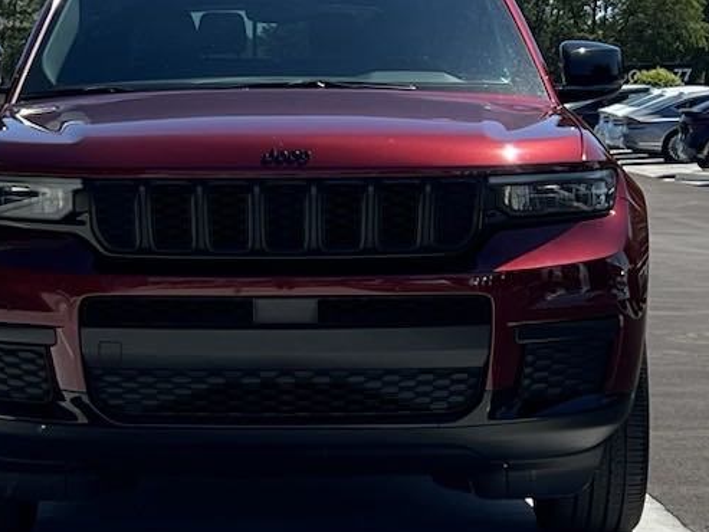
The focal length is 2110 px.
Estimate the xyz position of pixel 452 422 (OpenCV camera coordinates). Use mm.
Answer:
(262, 419, 5691)

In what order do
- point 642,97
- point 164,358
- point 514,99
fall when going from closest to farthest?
point 164,358 → point 514,99 → point 642,97

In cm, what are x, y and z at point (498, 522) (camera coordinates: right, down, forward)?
(47, 84, 694)

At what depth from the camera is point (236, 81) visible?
22.4ft

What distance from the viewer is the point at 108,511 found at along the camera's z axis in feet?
23.5

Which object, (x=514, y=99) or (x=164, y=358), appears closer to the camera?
(x=164, y=358)

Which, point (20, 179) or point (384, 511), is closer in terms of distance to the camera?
point (20, 179)

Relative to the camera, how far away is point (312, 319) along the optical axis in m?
5.56

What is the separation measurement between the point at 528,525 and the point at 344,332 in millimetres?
1582

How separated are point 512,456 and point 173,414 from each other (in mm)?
931

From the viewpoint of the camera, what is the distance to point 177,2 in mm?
7254

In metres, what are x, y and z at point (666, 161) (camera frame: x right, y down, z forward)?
(7.17, -2.40, 48.88)

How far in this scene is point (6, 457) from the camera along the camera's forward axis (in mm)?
5834

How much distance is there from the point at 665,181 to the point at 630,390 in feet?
111

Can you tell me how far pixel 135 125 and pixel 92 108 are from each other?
0.47 m

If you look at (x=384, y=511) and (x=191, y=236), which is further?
(x=384, y=511)

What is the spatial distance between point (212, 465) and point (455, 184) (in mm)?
999

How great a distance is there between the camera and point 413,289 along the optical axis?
5579mm

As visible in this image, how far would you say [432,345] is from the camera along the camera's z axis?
5.59 meters

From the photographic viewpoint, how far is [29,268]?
221 inches

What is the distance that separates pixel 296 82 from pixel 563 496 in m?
1.60

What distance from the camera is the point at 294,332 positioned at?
5538 mm

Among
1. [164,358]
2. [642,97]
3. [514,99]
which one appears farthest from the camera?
[642,97]
